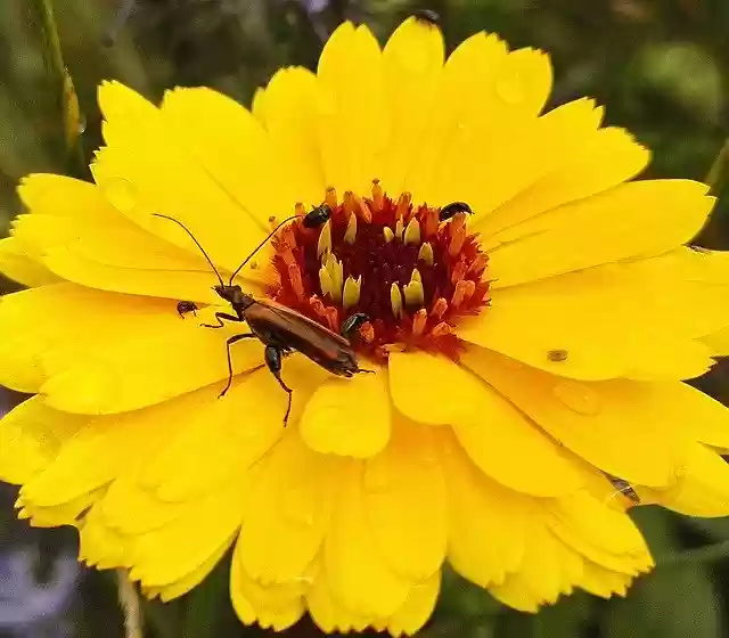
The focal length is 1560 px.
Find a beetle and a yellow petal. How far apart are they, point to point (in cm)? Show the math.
Beetle: at (281, 320), depth ≈ 9.9 cm
Yellow petal: at (603, 324), depth ≈ 10.3 cm
Gap across the image ≈ 2.1 cm
Depth gap = 10.3 - 9.9 = 0.4 cm
Straight-line distance = √(gap across the image² + depth gap²) = √(2.1² + 0.4²) = 2.1 cm
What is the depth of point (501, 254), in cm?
11.4
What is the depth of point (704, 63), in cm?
13.6
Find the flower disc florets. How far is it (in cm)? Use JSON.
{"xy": [383, 272], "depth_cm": 11.4}
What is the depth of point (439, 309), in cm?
10.9
